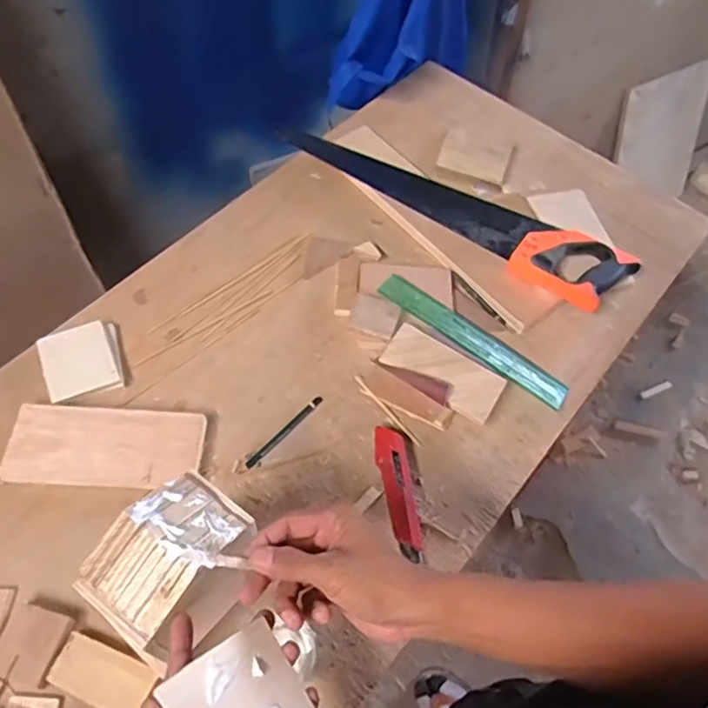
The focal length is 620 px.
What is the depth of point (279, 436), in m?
0.695
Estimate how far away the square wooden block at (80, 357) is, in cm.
71.2
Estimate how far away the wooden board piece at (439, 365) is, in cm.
72.2
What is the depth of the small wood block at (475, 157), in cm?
93.3
